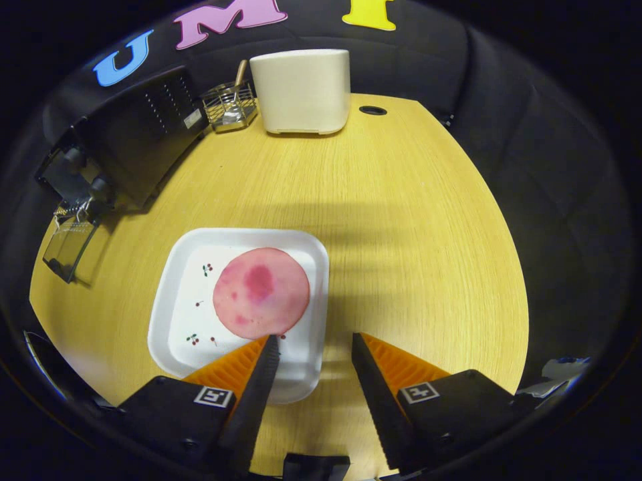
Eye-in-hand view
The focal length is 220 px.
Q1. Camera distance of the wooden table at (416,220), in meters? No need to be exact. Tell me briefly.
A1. The wooden table at (416,220) lies at roughly 0.21m from the camera.

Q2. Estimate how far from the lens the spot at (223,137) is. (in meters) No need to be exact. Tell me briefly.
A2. Looking through the camera, the spot at (223,137) is about 0.33m away.

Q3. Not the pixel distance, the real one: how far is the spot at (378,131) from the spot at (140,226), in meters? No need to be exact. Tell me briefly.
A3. A straight line from the spot at (378,131) to the spot at (140,226) would be 0.40m long.

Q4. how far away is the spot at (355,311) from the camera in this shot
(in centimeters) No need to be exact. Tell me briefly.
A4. From the lens, the spot at (355,311) is about 16cm away.

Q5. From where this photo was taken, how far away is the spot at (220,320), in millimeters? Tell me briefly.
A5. The camera is separated from the spot at (220,320) by 161mm.

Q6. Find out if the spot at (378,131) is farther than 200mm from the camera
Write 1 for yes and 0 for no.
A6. 1

